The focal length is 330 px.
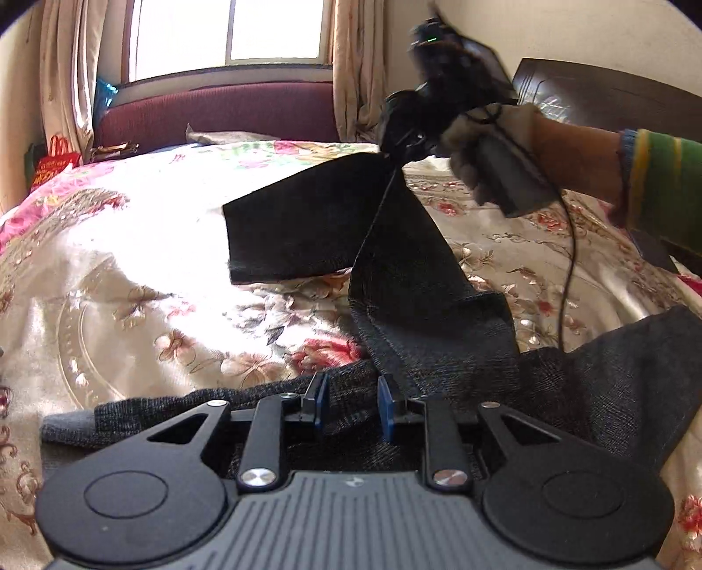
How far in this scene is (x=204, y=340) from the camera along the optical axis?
24.9 cm

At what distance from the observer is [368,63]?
1.761m

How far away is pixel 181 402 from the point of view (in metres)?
0.176

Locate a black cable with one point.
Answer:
(572, 262)

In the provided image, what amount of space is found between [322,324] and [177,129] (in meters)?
2.044

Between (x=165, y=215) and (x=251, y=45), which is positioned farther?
(x=251, y=45)

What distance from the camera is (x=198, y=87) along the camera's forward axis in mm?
1654

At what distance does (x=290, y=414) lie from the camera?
0.100 m

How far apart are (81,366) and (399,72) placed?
2.514 m

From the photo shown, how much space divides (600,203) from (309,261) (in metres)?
0.857

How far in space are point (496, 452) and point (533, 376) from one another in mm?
218

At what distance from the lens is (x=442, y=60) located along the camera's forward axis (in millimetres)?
220

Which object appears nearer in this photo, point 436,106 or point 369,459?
point 369,459

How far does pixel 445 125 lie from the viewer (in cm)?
25.8

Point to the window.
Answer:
[228, 37]

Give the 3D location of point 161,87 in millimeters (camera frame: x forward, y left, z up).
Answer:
(1546, 1283, 1455)

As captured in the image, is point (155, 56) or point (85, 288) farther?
point (155, 56)

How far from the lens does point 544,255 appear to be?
1.672 feet

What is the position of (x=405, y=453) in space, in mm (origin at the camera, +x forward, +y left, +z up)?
(174, -30, -86)

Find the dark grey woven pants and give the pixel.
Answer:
(412, 289)
